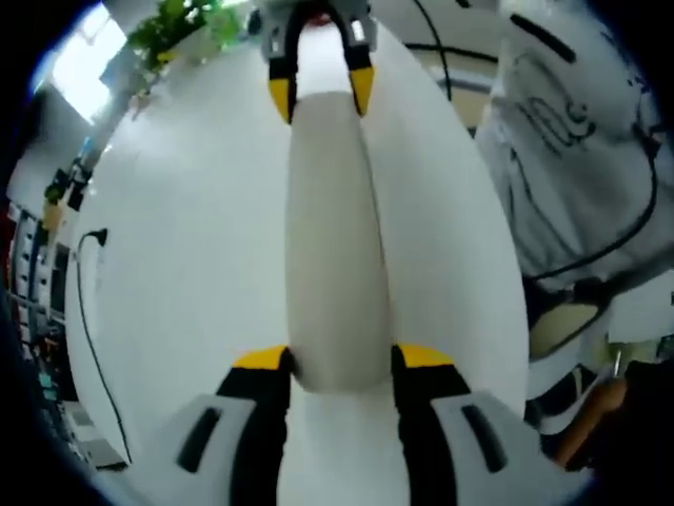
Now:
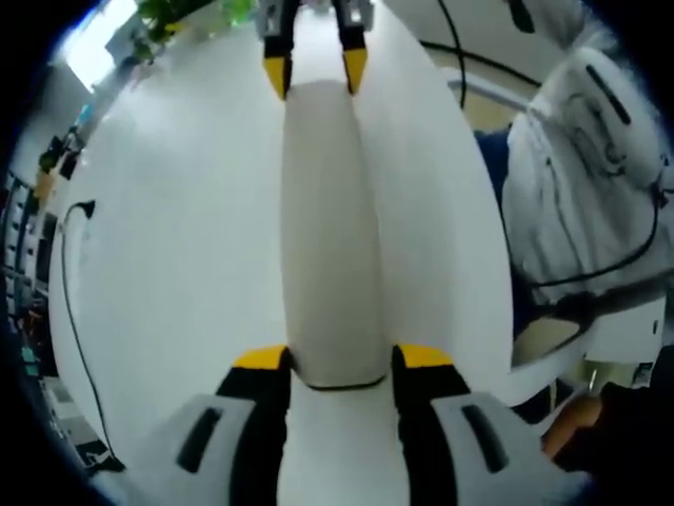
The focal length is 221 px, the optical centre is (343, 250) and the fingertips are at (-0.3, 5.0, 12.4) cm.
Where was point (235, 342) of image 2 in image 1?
[239, 346]
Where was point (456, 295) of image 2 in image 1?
[465, 294]
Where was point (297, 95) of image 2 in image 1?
[300, 113]
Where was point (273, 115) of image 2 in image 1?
[277, 135]
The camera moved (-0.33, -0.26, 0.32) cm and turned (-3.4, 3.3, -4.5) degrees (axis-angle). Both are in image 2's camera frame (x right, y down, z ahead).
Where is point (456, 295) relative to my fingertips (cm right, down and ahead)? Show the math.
Same point in image 1: (465, 294)
Lens distortion: too large to triangulate
Estimated depth ~ 13.9 cm
Right of the camera ~ 8.0 cm
Down from the camera ~ 3.2 cm
From the fingertips = (right, down, depth) - fingertips = (8.0, 3.2, 13.9) - (-0.3, 5.0, 12.4) = (8.3, -1.8, 1.5) cm
Between the fingers? no
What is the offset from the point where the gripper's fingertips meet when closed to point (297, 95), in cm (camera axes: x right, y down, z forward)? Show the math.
Same point in image 1: (300, 113)
Lens distortion: too large to triangulate
Estimated depth ~ 15.0 cm
Right of the camera ~ -3.9 cm
Down from the camera ~ -13.1 cm
From the fingertips = (right, down, depth) - fingertips = (-3.9, -13.1, 15.0) - (-0.3, 5.0, 12.4) = (-3.6, -18.1, 2.6) cm
Between the fingers? no
